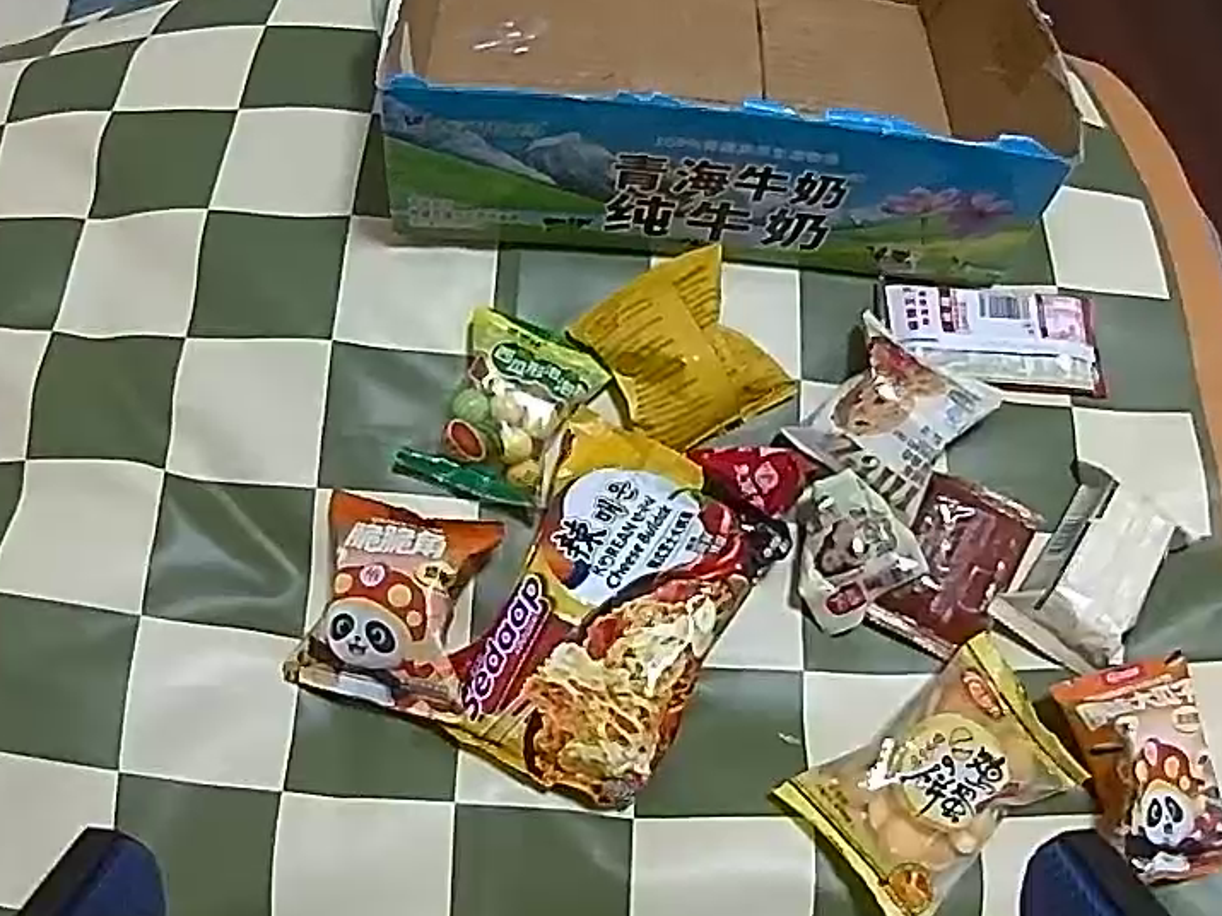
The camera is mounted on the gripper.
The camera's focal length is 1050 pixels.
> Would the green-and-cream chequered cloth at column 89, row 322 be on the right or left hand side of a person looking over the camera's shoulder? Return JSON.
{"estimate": "left"}
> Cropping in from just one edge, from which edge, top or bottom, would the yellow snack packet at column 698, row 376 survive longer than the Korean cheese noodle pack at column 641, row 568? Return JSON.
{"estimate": "bottom"}
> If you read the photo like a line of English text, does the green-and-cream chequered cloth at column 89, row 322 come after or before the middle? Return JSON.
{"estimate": "before"}
